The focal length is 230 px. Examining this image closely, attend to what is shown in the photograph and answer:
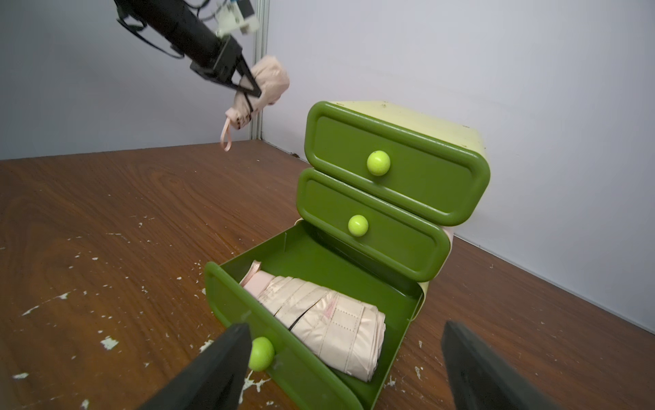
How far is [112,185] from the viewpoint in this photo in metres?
0.446

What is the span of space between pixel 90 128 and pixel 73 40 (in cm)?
15.6

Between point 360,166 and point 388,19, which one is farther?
point 388,19

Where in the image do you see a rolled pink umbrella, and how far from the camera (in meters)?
(272, 78), 0.487 meters

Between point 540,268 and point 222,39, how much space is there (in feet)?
2.566

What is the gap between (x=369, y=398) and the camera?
8.93 inches

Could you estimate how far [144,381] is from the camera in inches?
8.03

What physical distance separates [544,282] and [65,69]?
1075 mm

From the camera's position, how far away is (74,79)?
464 mm

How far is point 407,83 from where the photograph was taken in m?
0.561

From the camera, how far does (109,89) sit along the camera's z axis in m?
0.510

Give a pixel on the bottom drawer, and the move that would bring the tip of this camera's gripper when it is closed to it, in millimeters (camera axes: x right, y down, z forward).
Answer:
(227, 301), offset (-114, 44, 144)

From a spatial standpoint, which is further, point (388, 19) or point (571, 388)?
point (388, 19)

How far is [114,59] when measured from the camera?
19.66 inches

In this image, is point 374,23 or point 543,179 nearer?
point 543,179

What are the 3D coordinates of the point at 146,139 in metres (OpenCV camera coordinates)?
(-0.498, -0.161, 0.600)

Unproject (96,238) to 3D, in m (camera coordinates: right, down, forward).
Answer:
(-0.341, 0.045, 0.326)

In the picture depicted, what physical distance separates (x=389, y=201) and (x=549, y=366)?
1.067 feet

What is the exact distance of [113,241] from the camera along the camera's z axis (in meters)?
0.329
